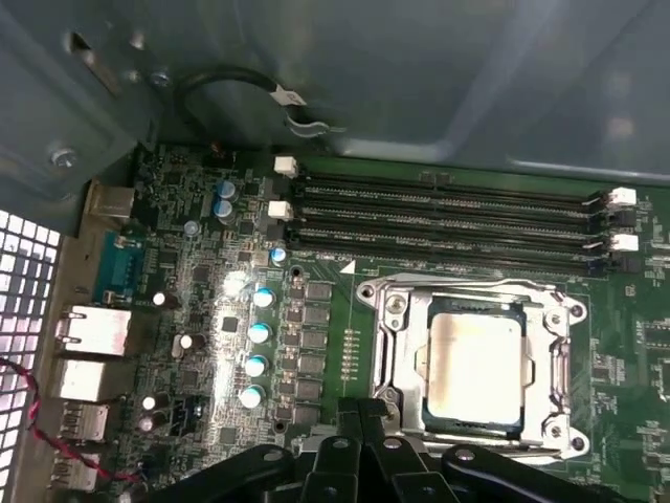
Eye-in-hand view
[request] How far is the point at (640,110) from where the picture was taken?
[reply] 14.4 cm
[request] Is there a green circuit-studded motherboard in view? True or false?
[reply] True
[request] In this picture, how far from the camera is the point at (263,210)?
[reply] 19.3 cm
